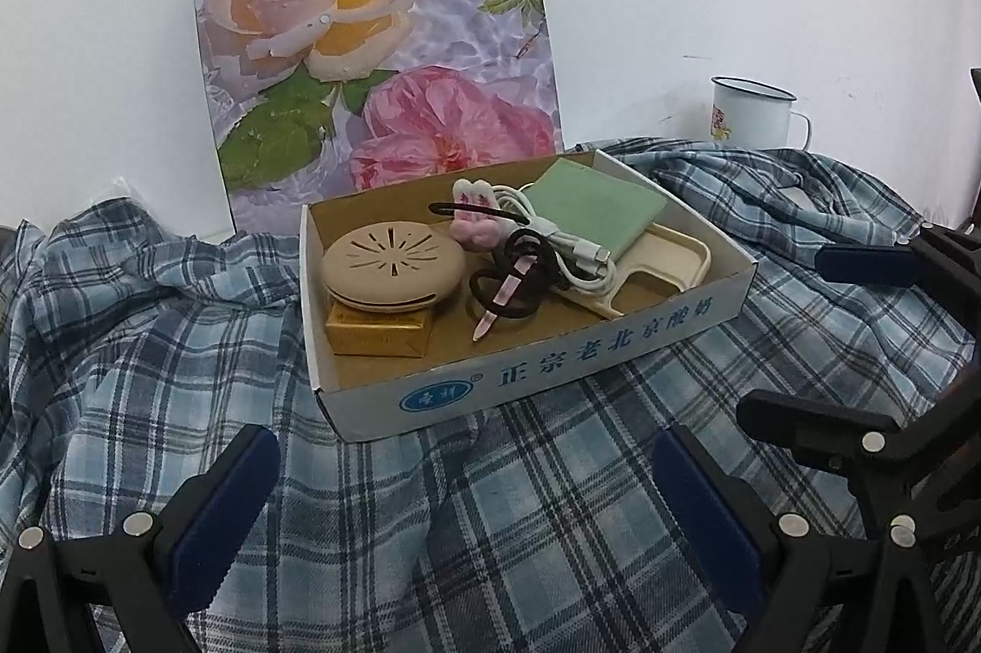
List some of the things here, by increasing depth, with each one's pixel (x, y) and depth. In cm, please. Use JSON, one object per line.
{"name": "white cardboard box", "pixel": [404, 403], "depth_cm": 18.2}
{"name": "gold small box", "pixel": [350, 331], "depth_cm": 22.7}
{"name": "brown round case", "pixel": [398, 266], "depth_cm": 24.0}
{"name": "white charging cable", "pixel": [588, 267], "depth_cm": 24.1}
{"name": "beige phone case", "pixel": [681, 260], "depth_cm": 24.9}
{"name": "green notebook", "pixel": [610, 212], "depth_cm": 26.4}
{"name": "white enamel mug", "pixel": [746, 113], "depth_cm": 38.5}

